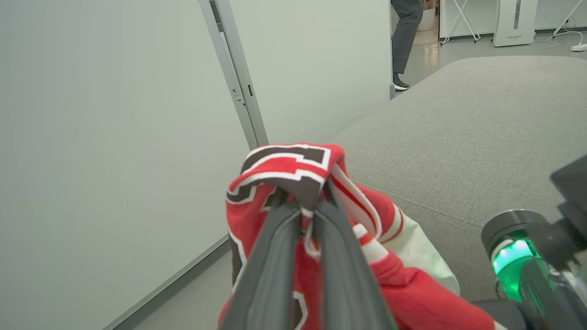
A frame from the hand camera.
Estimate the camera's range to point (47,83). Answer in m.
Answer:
~0.458 m
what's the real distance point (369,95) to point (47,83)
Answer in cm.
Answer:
~117.9 cm
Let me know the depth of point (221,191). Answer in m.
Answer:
~0.778 m
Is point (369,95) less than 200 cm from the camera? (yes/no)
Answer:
yes
